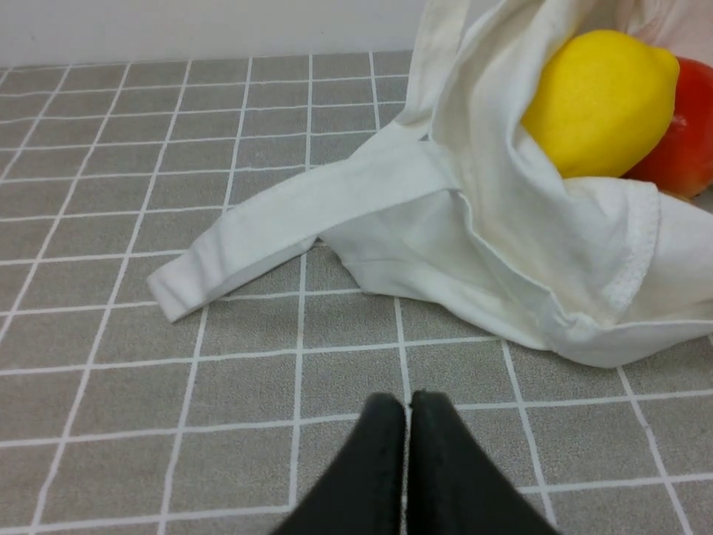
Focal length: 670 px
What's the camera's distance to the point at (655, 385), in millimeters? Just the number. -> 280
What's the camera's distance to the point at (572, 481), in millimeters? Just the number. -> 248
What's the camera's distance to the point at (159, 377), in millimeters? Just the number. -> 293
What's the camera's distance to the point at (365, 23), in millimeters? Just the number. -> 513
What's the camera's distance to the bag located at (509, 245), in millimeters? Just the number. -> 295
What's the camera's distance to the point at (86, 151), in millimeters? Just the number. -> 428
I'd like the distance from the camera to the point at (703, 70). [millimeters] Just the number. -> 314
